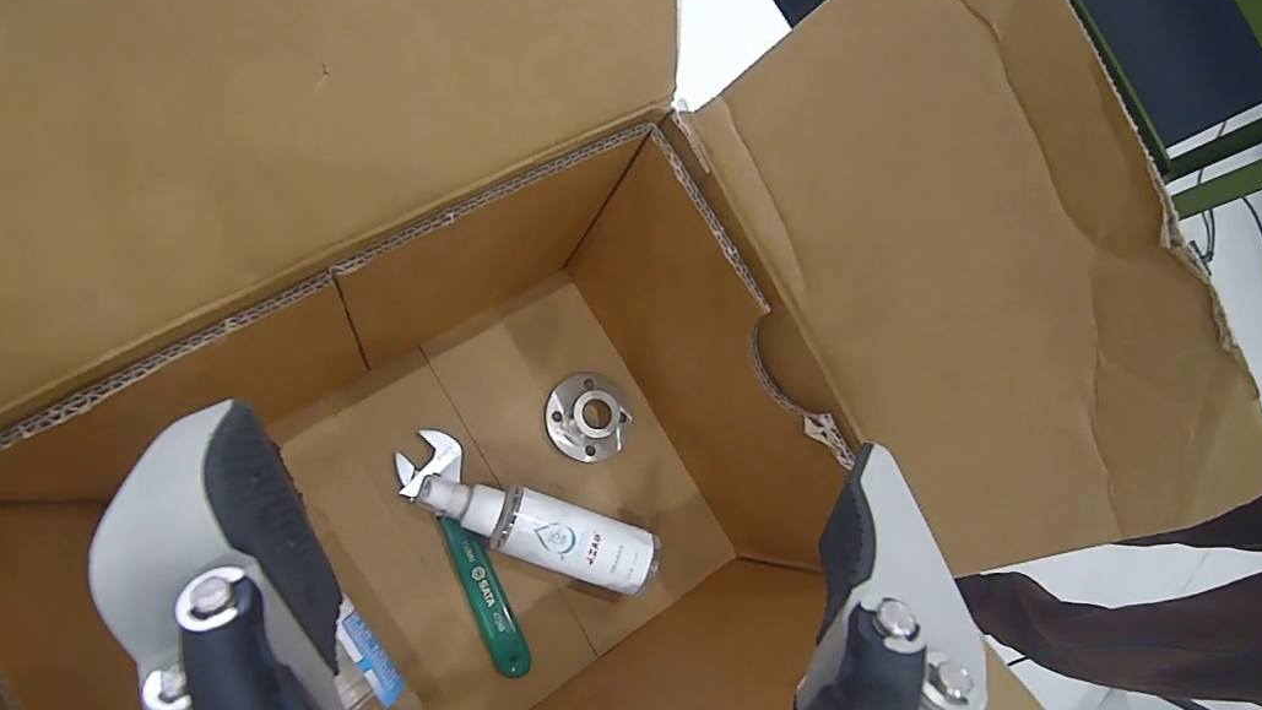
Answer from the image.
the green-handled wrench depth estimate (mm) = 302
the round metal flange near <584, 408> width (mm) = 51
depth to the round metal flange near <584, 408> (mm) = 333
